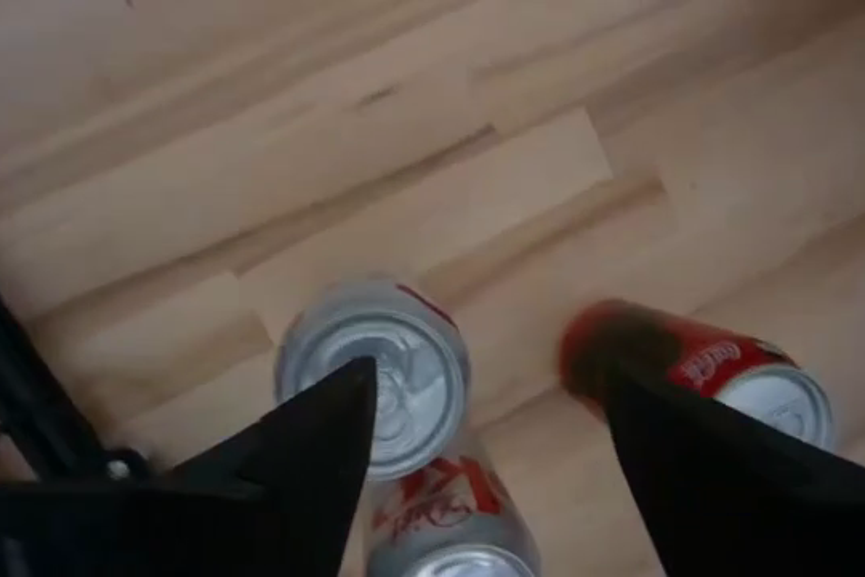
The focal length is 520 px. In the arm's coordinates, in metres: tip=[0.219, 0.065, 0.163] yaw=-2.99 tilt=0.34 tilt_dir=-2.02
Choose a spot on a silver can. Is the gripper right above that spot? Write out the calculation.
Silver can: pixel (422, 379)
Where the gripper would land: (447, 342)
Gap right in the picture: about -0.009 m
Gap up in the picture: about -0.011 m
Picture right, in the arm's axes = (cos(yaw), sin(yaw)) = (cos(-2.99), sin(-2.99)) = (-0.989, -0.151)
Picture up, in the arm's axes = (-sin(yaw), cos(yaw)) = (0.151, -0.989)
Move = gap right * picture right + gap up * picture up = -0.009 * (-0.989, -0.151) + (-0.011) * (0.151, -0.989) = (0.007, 0.012) m
New position = tip + move = (0.219, 0.065) + (0.007, 0.012) = (0.226, 0.077) m
Distance to move = sqrt(0.007^2 + 0.012^2) = 0.014 m
Lined up (within 0.02 m)? 0.014 < 0.02, so yes
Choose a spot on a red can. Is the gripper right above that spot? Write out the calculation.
Red can: pixel (700, 369)
Where the gripper would land: (447, 342)
Gap right in the picture: about 0.096 m
Gap up in the picture: about -0.015 m
Picture right, in the arm's axes = (cos(yaw), sin(yaw)) = (cos(-2.99), sin(-2.99)) = (-0.989, -0.151)
Picture up, in the arm's axes = (-sin(yaw), cos(yaw)) = (0.151, -0.989)
Move = gap right * picture right + gap up * picture up = 0.096 * (-0.989, -0.151) + (-0.015) * (0.151, -0.989) = (-0.097, 0.000) m
New position = tip + move = (0.219, 0.065) + (-0.097, 0.000) = (0.122, 0.065) m
Distance to move = sqrt((-0.097)^2 + 0.000^2) = 0.097 m
Lined up (within 0.02 m)? 0.097 >= 0.02, so no
